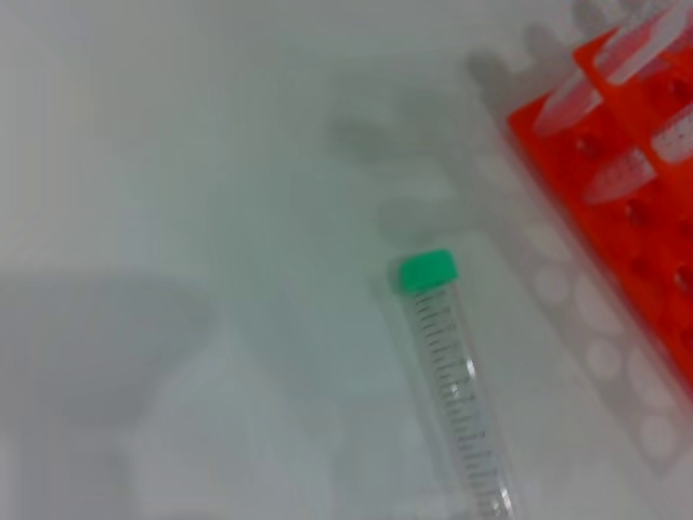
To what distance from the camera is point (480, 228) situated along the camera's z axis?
0.903 feet

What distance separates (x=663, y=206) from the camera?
29.8 cm

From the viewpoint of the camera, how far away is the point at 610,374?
0.273m

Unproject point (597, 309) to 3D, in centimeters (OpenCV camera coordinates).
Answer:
(10.9, 2.0, 28.1)

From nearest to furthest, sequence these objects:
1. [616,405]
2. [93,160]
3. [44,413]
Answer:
[44,413], [93,160], [616,405]

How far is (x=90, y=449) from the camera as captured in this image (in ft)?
0.668

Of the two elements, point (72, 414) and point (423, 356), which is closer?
point (72, 414)

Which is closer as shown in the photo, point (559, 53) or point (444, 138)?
point (444, 138)

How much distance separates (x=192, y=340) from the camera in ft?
0.733

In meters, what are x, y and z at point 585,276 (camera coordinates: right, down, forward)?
(0.105, 0.006, 0.285)

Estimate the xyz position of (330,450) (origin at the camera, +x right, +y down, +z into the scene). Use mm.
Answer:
(-3, 64, 227)

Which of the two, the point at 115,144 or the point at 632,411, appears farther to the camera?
the point at 632,411

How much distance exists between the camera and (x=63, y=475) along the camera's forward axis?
0.653ft

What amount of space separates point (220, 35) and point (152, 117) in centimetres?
4.8

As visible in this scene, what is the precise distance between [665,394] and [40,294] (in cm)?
24.5

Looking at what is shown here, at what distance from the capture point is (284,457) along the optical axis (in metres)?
0.221

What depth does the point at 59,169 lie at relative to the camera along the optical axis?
0.227 metres

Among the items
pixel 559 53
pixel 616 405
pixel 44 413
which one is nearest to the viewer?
pixel 44 413

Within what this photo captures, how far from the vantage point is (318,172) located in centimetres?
25.9

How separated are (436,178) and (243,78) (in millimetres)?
88

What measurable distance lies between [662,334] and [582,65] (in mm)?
116

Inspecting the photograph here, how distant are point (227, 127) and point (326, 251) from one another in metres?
0.061

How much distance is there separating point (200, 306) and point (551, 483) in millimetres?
146
